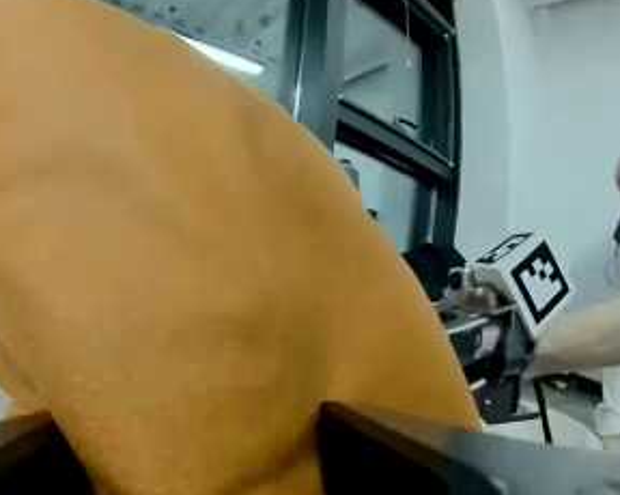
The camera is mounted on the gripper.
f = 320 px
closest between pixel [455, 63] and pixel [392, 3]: Pixel [392, 3]
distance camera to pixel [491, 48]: 5.0 feet
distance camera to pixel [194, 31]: 10.0 feet
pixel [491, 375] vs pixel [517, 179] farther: Pixel [517, 179]
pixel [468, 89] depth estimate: 5.3 feet
